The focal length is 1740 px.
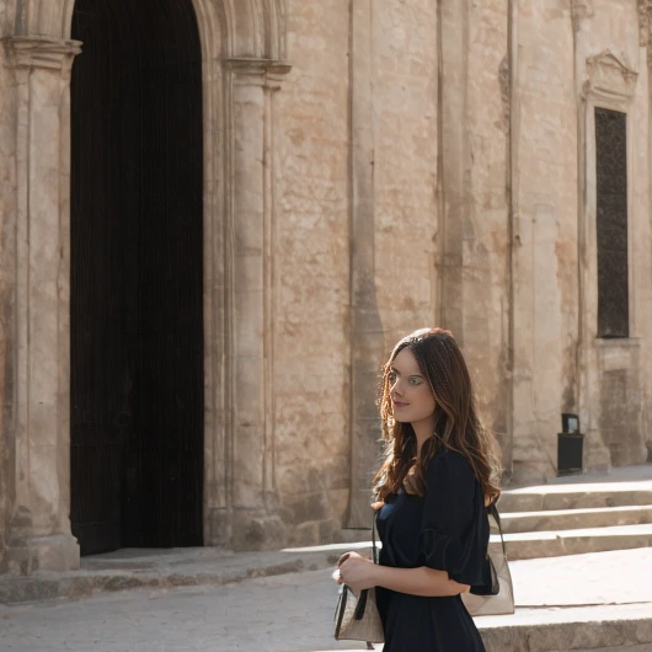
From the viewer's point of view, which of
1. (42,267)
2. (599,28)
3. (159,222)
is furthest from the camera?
(599,28)

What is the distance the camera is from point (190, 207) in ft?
45.9

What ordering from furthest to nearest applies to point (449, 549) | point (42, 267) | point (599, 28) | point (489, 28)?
point (599, 28) > point (489, 28) > point (42, 267) > point (449, 549)

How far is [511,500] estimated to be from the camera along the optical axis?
15.2 meters

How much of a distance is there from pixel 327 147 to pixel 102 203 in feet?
6.33

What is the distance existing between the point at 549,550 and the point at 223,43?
4724 millimetres

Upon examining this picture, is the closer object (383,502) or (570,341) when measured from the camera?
(383,502)

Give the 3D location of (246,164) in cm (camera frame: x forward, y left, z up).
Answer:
(1376, 62, 126)

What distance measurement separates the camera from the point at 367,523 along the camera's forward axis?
577 inches

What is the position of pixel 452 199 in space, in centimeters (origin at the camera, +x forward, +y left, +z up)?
(1617, -117, 117)

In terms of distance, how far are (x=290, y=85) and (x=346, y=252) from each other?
1.51 metres

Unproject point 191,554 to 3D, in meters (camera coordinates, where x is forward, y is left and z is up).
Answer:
(13.12, 1.02, -1.72)

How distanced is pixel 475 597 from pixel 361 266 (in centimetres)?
993

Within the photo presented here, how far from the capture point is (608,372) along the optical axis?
20506mm

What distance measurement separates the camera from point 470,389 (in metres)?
5.04

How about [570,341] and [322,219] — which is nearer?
[322,219]

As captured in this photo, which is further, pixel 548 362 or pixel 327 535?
pixel 548 362

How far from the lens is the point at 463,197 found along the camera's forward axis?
16216 millimetres

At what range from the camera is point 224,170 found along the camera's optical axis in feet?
45.1

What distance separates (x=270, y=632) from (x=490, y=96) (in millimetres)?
9133

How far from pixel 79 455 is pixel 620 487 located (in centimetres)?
491

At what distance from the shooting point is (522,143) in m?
17.8

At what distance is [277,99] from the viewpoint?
14040 mm
